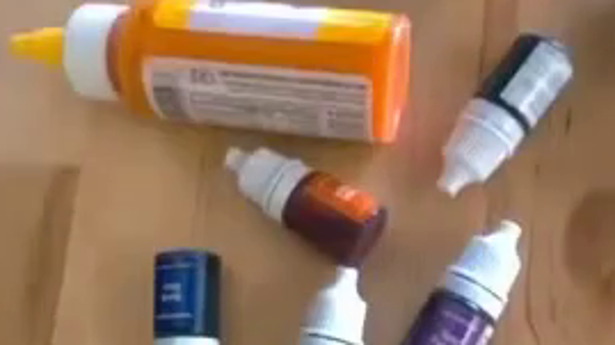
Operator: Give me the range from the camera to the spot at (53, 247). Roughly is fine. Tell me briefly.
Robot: Roughly 23 cm from the viewpoint.
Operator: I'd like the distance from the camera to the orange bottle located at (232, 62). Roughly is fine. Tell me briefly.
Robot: 20 cm.
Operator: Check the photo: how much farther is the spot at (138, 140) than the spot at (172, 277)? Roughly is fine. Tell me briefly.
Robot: 4 cm more distance.
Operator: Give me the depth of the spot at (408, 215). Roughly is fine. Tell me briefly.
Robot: Approximately 21 cm.
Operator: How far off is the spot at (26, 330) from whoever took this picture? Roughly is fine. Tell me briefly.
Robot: Approximately 22 cm.
